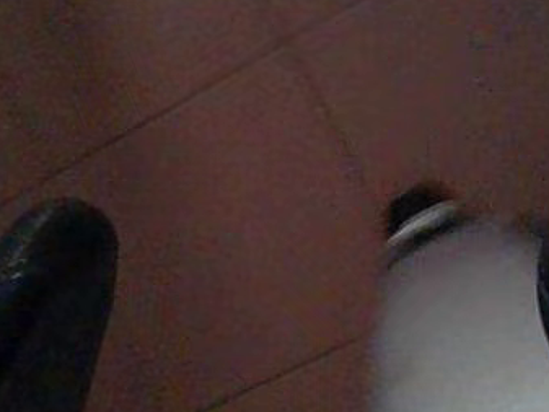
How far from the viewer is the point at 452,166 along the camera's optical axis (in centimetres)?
59.7

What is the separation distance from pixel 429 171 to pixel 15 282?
21.92 inches

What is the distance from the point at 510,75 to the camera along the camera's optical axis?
1.929 feet

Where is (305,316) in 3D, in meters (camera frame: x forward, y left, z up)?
(0.620, -0.029, -0.103)

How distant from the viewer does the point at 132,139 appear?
0.663 meters

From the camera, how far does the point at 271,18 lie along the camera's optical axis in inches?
25.04

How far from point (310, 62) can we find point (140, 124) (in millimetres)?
179

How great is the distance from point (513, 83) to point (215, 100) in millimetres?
277

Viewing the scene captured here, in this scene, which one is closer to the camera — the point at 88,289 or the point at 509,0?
the point at 88,289

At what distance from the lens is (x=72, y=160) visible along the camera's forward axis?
67.5cm

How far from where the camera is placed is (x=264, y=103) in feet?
2.090

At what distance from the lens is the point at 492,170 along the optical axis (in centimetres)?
58.9

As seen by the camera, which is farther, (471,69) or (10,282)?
(471,69)

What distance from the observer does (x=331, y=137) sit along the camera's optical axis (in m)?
0.622

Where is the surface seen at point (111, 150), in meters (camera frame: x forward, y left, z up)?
(0.668, 0.163, 0.056)

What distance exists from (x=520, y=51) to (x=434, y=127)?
101 millimetres

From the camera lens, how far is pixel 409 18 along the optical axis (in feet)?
1.992

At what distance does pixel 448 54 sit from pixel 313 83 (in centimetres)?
12.7

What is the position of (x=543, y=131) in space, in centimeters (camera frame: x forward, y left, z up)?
(58.0, -23.7, 6.6)

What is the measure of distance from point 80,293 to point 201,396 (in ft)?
1.923
